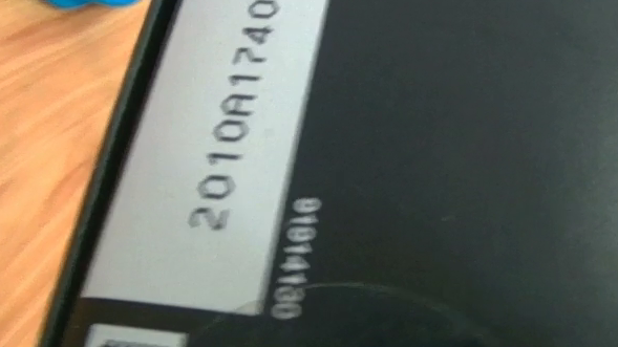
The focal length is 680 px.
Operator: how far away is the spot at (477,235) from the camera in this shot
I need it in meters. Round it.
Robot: Depth: 0.07 meters.
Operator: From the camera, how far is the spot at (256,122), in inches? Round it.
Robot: Its depth is about 3 inches.
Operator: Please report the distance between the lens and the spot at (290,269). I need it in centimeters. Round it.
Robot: Close to 7 centimeters.
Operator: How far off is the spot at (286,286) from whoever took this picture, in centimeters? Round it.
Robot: 7 centimeters, roughly.
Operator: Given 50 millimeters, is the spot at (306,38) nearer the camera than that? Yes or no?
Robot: no
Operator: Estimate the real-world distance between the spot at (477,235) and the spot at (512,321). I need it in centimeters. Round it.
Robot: ~1 centimeter
